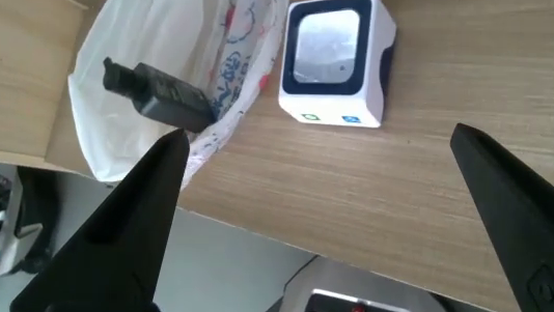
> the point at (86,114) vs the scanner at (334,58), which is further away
It's the point at (86,114).
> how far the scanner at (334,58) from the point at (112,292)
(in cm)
Close to 28.3 centimeters.
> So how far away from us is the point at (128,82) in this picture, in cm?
Its depth is about 37.6 centimeters.
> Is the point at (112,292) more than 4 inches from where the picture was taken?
no
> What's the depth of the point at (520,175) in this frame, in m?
I'd say 0.085 meters.
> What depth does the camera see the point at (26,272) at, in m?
Somewhere near 1.910 meters.
